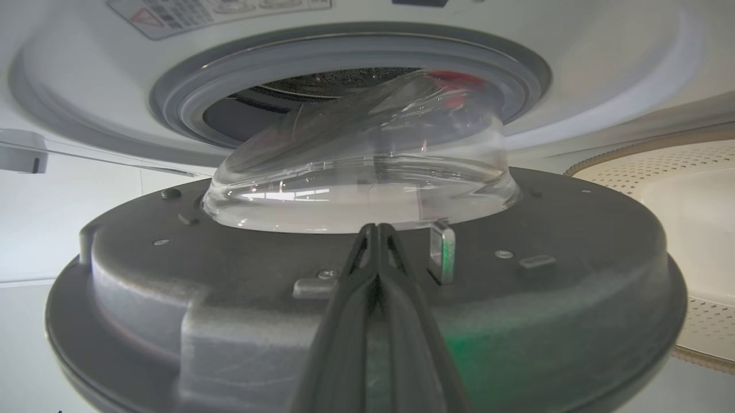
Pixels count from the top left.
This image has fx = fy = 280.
Prompt: the point at x=679, y=205 or the point at x=596, y=58 nearer to camera
Response: the point at x=596, y=58

Prompt: Can you tell if the point at x=660, y=67 is more than 0.09 m away from the camera? Yes or no?
Response: yes

Prompt: what is distance of the point at x=550, y=136 to the camera
Response: 0.298 m

Prompt: what depth is the point at x=670, y=208 at
Response: 0.347 m

